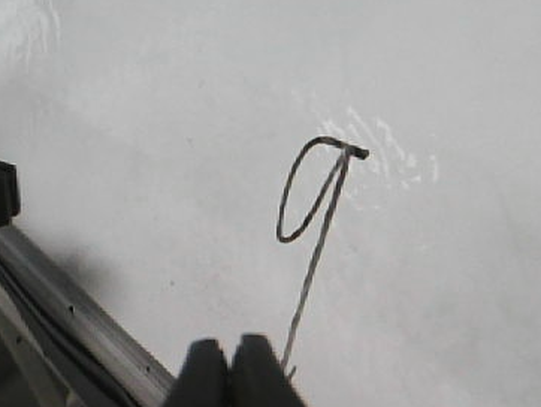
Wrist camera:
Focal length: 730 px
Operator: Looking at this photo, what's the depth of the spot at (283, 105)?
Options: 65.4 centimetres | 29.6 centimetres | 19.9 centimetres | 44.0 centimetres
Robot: 29.6 centimetres
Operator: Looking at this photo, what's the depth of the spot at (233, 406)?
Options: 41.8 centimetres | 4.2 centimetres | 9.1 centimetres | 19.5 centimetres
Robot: 9.1 centimetres
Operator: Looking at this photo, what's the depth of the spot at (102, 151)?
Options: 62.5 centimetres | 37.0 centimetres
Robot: 37.0 centimetres
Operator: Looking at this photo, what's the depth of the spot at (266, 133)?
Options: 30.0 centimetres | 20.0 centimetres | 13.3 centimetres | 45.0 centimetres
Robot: 30.0 centimetres
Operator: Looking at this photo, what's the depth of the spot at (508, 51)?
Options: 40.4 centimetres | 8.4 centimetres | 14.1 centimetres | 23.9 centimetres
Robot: 23.9 centimetres
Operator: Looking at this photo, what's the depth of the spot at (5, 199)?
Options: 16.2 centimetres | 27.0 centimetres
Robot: 27.0 centimetres
